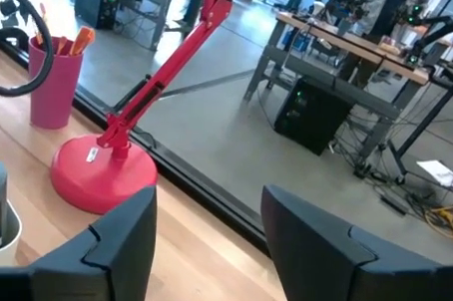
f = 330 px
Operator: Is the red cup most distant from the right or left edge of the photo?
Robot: right
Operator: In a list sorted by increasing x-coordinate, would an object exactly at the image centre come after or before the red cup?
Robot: after
